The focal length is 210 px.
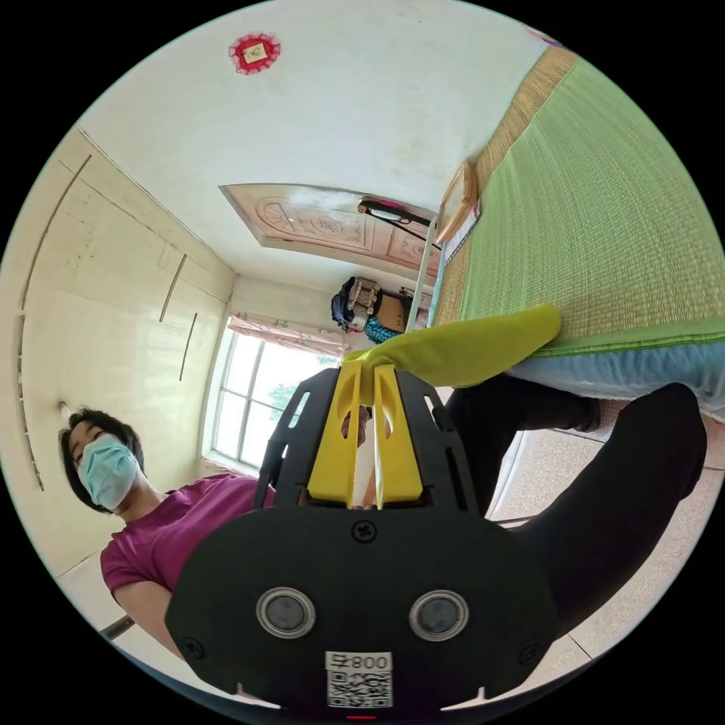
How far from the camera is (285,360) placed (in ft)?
12.837

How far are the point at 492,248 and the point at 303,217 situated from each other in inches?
79.00

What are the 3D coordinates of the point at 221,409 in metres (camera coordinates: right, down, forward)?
(-3.200, 0.887, 3.961)

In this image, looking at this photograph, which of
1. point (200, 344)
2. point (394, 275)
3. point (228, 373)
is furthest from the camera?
point (228, 373)

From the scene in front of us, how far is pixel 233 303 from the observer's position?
359.3 centimetres

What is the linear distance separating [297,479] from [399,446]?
0.123 ft

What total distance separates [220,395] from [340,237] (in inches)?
157.16

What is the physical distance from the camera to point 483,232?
70.8 cm

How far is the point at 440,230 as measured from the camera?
108.5 centimetres

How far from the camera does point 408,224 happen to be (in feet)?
4.920

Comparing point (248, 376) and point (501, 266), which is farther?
point (248, 376)

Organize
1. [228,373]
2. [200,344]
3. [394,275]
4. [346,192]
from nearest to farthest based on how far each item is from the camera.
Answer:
[346,192] < [394,275] < [200,344] < [228,373]

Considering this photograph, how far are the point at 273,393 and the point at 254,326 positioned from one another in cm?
135.8

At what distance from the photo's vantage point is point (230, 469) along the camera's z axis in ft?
12.282

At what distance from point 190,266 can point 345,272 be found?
246.3 cm

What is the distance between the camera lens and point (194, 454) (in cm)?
361.4

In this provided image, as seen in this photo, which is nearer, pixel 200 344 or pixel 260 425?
pixel 200 344

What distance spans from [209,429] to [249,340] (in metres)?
2.253

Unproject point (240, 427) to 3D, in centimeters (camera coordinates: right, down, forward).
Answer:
(-273.3, 126.0, 398.8)

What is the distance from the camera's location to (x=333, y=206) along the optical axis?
1.592 meters

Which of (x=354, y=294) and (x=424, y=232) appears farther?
(x=354, y=294)

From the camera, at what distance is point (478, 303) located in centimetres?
67.7

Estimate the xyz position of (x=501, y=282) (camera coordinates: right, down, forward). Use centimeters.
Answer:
(41.4, -26.9, 54.5)
